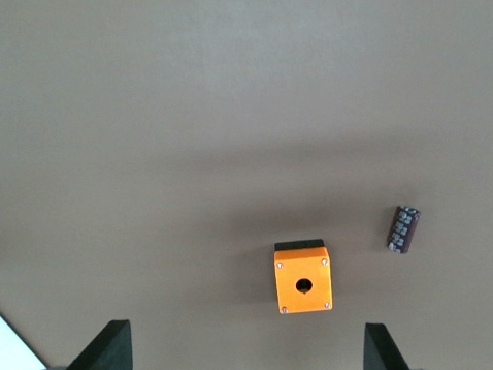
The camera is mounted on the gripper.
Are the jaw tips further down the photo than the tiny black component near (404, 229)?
Yes.
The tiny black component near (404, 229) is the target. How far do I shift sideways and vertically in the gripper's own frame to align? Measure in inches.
7.4in right / 1.7in down.
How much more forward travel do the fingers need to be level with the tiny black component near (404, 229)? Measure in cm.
About 38.1cm.
